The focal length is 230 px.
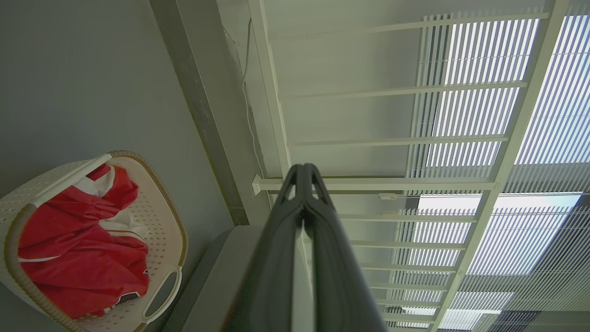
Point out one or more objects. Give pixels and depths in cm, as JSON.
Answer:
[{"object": "basket", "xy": [168, 216], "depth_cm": 47.1}]

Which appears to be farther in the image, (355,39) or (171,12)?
(355,39)

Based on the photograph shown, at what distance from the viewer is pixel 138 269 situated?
450mm

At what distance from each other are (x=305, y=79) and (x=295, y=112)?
16.0 cm

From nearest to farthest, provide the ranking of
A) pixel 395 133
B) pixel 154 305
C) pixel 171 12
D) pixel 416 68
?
1. pixel 154 305
2. pixel 171 12
3. pixel 416 68
4. pixel 395 133

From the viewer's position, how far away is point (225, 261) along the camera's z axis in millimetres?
657

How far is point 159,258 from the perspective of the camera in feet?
1.575

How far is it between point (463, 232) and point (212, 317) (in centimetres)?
116.7

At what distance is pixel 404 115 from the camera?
1.016 meters

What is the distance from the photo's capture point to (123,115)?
49.9 centimetres

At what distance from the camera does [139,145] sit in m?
0.540

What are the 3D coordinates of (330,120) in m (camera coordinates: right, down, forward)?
(0.172, -0.185, 1.088)

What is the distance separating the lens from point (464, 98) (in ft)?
2.650

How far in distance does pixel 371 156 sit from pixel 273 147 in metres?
0.508

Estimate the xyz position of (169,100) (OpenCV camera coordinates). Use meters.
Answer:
(-0.360, -0.166, 0.642)

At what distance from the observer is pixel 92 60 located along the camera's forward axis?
0.433 meters

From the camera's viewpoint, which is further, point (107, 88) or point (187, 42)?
point (187, 42)

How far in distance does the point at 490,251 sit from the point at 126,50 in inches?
71.74
